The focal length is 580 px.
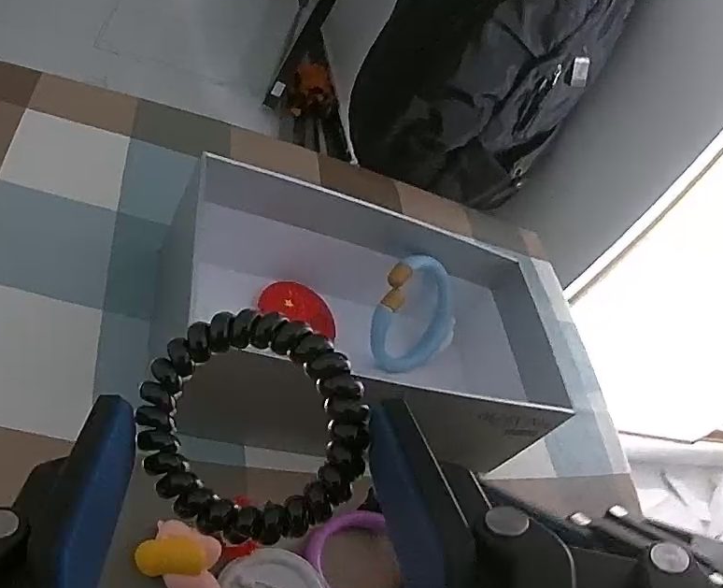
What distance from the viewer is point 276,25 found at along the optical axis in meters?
1.535

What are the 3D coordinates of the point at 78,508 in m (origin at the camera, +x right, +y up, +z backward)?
(-0.041, -0.033, -0.075)

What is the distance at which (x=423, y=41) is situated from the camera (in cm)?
59.7

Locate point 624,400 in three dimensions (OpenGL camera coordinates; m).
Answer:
(0.425, -0.168, -0.842)

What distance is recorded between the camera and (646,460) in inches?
43.22

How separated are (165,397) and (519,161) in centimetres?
52.8

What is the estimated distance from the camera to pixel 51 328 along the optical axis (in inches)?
8.09

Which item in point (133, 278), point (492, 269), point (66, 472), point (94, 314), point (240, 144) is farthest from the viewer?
point (240, 144)

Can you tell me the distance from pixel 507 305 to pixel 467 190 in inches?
12.77

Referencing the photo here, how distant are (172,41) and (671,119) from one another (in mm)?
1106

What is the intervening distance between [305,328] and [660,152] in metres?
0.495

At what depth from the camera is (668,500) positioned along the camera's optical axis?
1.142 meters

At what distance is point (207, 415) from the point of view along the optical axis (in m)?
0.202

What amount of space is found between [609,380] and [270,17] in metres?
1.365

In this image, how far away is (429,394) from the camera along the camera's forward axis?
0.210 meters

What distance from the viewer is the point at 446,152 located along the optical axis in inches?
23.76

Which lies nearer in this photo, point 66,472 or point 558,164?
point 66,472

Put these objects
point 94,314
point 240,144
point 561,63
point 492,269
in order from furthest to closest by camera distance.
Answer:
1. point 561,63
2. point 240,144
3. point 492,269
4. point 94,314

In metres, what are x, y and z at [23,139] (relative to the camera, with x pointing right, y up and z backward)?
(-0.173, 0.081, -0.254)

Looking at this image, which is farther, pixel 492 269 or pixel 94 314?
pixel 492 269

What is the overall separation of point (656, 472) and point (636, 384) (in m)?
0.537

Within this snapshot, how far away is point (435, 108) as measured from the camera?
23.12 inches

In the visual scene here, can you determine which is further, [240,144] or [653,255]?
[653,255]
